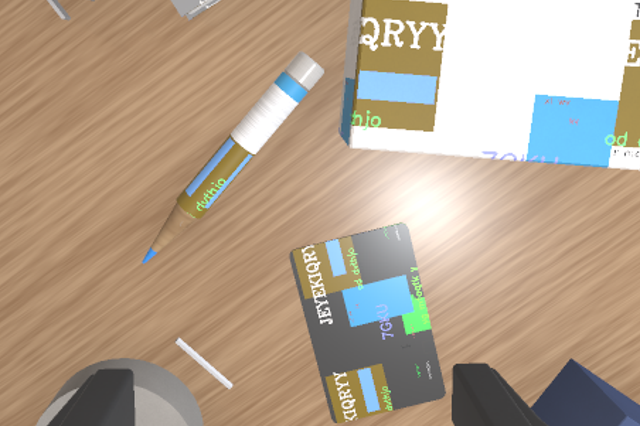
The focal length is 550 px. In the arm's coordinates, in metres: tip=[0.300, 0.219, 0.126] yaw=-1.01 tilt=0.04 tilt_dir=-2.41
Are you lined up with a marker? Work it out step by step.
Marker: pixel (240, 147)
Spot straight below the gripper: (290, 242)
Gap right in the image ≈ -0.020 m
Gap up in the image ≈ 0.044 m
Image right, in the arm's axes = (cos(yaw), sin(yaw)) = (cos(-1.01), sin(-1.01)) = (0.532, -0.847)
Image up, in the arm's axes = (-sin(yaw), cos(yaw)) = (0.847, 0.532)
Move = gap right * image right + gap up * image up = -0.020 * (0.532, -0.847) + 0.044 * (0.847, 0.532) = (0.027, 0.040) m
Target = tip + move = (0.300, 0.219) + (0.027, 0.040) = (0.327, 0.259) m
Length of the move = sqrt(0.027^2 + 0.040^2) = 0.048 m
Lined up (within 0.02 m)? 0.048 >= 0.02, so no
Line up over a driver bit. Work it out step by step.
Driver bit: pixel (203, 363)
Spot straight below the gripper: (290, 242)
Gap right in the image ≈ -0.039 m
Gap up in the image ≈ -0.055 m
Image right, in the arm's axes = (cos(yaw), sin(yaw)) = (cos(-1.01), sin(-1.01)) = (0.532, -0.847)
Image up, in the arm's axes = (-sin(yaw), cos(yaw)) = (0.847, 0.532)
Move = gap right * image right + gap up * image up = -0.039 * (0.532, -0.847) + (-0.055) * (0.847, 0.532) = (-0.067, 0.004) m
Target = tip + move = (0.300, 0.219) + (-0.067, 0.004) = (0.233, 0.223) m
Length of the move = sqrt((-0.067)^2 + 0.004^2) = 0.067 m
Lined up to begin with (within 0.02 m)? 0.067 >= 0.02, so no
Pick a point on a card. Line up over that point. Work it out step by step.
Card: pixel (368, 323)
Spot straight below the gripper: (290, 242)
Gap right in the image ≈ 0.035 m
Gap up in the image ≈ -0.038 m
Image right, in the arm's axes = (cos(yaw), sin(yaw)) = (cos(-1.01), sin(-1.01)) = (0.532, -0.847)
Image up, in the arm's axes = (-sin(yaw), cos(yaw)) = (0.847, 0.532)
Move = gap right * image right + gap up * image up = 0.035 * (0.532, -0.847) + (-0.038) * (0.847, 0.532) = (-0.014, -0.050) m
Target = tip + move = (0.300, 0.219) + (-0.014, -0.050) = (0.286, 0.169) m
Length of the move = sqrt((-0.014)^2 + (-0.050)^2) = 0.052 m
Lined up to begin with (within 0.02 m)? 0.052 >= 0.02, so no
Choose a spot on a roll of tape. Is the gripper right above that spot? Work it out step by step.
Roll of tape: pixel (156, 421)
Spot straight below the gripper: (290, 242)
Gap right in the image ≈ -0.058 m
Gap up in the image ≈ -0.071 m
Image right, in the arm's axes = (cos(yaw), sin(yaw)) = (cos(-1.01), sin(-1.01)) = (0.532, -0.847)
Image up, in the arm's axes = (-sin(yaw), cos(yaw)) = (0.847, 0.532)
Move = gap right * image right + gap up * image up = -0.058 * (0.532, -0.847) + (-0.071) * (0.847, 0.532) = (-0.091, 0.011) m
Target = tip + move = (0.300, 0.219) + (-0.091, 0.011) = (0.209, 0.230) m
Length of the move = sqrt((-0.091)^2 + 0.011^2) = 0.092 m
Lined up (within 0.02 m)? 0.092 >= 0.02, so no
